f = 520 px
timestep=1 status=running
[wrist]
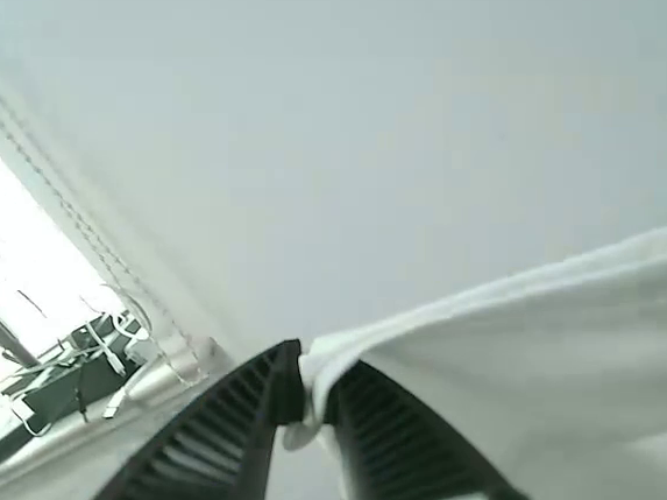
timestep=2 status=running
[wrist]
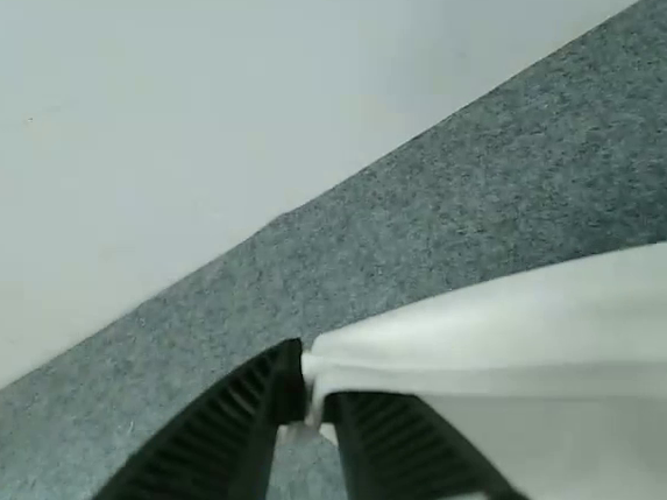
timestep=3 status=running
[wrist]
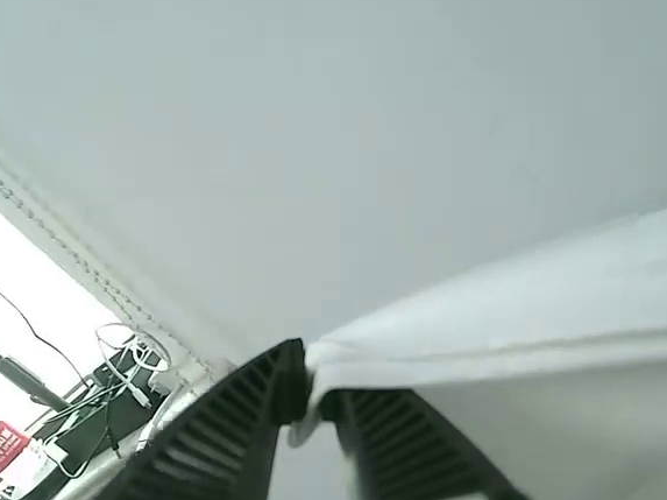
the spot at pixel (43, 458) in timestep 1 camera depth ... 0.801 m.
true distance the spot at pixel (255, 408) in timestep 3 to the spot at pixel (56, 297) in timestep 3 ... 1.026 m.
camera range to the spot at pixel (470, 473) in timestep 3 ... 0.084 m.
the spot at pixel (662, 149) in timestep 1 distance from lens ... 0.462 m.
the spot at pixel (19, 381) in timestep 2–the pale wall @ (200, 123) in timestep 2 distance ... 0.357 m.
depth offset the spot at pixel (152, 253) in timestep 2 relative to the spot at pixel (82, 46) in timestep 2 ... 0.132 m.
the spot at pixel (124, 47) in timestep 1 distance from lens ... 0.533 m.
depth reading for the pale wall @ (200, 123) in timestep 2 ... 0.380 m.
